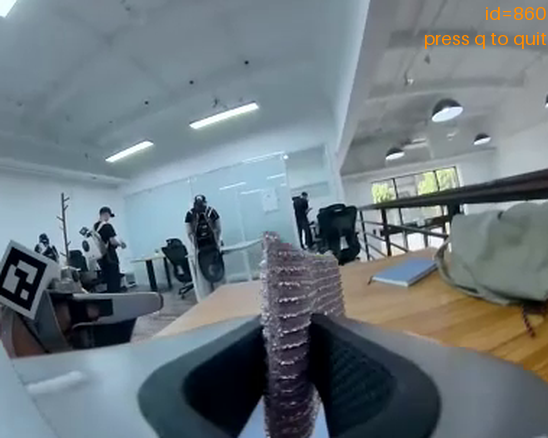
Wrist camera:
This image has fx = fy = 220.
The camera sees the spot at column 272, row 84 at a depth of 11 ft.
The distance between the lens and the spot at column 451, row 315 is 1 ft.
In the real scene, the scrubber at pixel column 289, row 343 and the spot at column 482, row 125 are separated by 23 ft, point to point.
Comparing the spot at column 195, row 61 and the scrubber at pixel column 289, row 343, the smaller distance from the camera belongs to the scrubber at pixel column 289, row 343.
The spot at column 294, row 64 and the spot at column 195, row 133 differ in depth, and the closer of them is the spot at column 294, row 64.
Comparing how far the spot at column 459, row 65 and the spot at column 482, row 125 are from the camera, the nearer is the spot at column 459, row 65.
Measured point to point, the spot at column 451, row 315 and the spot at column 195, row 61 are 13 ft apart.
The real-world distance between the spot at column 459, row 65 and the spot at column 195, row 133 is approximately 17 ft.
